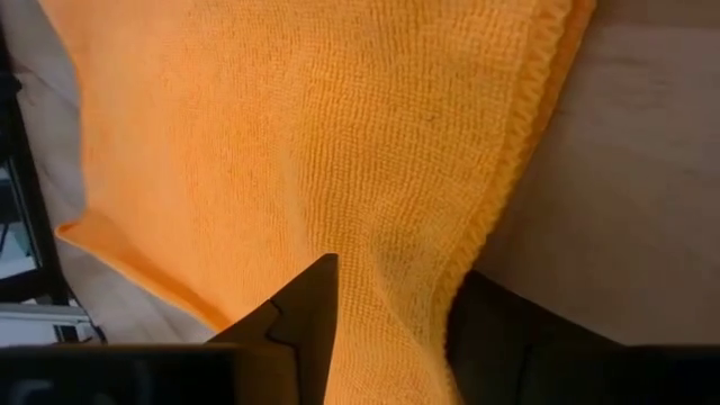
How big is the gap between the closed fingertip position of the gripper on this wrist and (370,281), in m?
0.008

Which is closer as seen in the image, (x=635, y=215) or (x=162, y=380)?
(x=162, y=380)

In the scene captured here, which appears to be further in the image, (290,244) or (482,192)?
(290,244)

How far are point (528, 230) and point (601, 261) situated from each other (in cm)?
1.5

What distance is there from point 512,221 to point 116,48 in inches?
8.21

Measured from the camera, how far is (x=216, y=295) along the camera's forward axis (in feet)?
0.606

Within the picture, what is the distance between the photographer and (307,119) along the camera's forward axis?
108 mm

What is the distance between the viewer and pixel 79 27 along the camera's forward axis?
0.211 m

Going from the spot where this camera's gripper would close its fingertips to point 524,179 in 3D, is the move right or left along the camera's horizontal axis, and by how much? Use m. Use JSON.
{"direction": "right", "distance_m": 0.026}

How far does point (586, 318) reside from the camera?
0.079m

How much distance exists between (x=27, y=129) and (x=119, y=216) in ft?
0.871

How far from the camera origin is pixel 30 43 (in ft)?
0.972

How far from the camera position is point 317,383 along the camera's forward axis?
0.075 metres

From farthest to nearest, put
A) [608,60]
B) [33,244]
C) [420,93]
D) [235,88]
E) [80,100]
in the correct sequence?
[33,244], [80,100], [235,88], [420,93], [608,60]

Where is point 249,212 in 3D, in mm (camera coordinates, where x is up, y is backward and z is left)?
(-3, -146, 42)

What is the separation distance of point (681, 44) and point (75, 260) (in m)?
0.491

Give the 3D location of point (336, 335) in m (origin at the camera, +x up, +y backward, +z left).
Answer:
(-0.045, -0.125, 0.006)

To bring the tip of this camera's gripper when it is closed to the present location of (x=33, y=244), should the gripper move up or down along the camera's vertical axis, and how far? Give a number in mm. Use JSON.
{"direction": "down", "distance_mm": 32}

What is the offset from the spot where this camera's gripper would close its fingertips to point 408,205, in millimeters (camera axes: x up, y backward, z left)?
(18, 15, -3)

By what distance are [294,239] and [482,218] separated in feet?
0.231

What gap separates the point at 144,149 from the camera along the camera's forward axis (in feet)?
0.639

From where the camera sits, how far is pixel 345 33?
0.096m

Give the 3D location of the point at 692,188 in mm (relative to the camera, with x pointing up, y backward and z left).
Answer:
(3, -62, -58)

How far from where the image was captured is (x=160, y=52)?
0.160 m

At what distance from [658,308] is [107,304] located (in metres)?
0.411

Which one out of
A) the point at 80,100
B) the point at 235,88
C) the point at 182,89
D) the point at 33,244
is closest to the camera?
the point at 235,88

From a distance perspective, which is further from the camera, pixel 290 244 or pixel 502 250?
pixel 290 244
